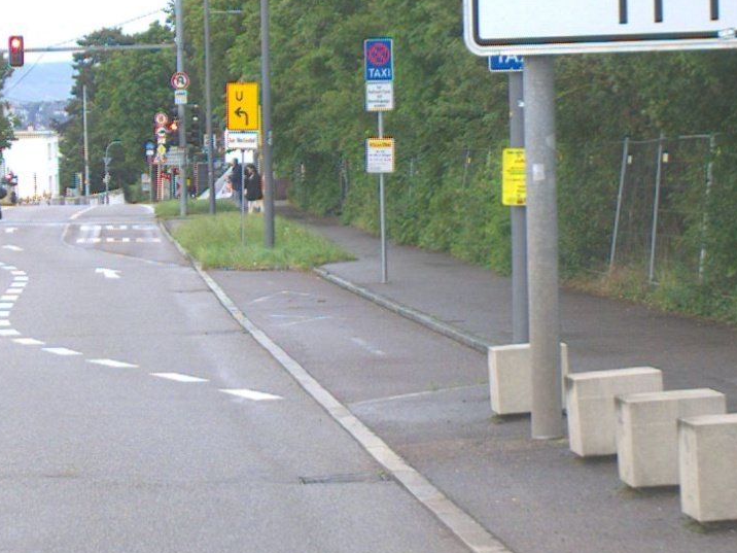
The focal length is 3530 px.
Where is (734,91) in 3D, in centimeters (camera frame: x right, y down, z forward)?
(385, -195, 3760)

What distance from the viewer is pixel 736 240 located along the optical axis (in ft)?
133

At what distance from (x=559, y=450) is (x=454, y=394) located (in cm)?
538

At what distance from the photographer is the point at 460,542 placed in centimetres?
1621

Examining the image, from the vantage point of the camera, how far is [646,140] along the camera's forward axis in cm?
4828

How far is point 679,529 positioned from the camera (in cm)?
1594

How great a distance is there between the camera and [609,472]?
63.4ft

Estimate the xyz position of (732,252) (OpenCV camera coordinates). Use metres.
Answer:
(4.15, -0.26, 40.67)

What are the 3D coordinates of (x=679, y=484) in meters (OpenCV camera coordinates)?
(1.59, 1.06, 18.21)

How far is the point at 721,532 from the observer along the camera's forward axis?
1598cm

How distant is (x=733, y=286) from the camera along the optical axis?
39.2 m

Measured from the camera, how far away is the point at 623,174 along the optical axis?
49.1m

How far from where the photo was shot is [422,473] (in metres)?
20.4
